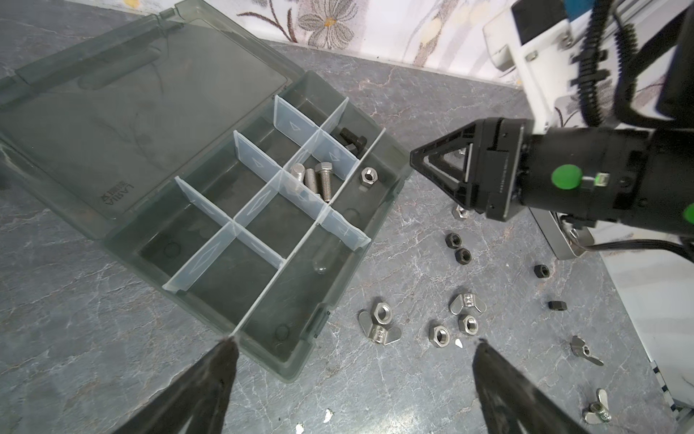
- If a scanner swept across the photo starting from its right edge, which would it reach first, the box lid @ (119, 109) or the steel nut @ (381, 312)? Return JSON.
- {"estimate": "the steel nut"}
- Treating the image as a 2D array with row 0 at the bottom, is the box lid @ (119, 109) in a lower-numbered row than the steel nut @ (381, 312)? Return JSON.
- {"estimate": "no"}
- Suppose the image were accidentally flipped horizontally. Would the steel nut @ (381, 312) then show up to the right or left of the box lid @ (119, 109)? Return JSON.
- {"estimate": "left"}
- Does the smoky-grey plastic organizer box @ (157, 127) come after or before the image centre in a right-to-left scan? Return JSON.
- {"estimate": "after"}
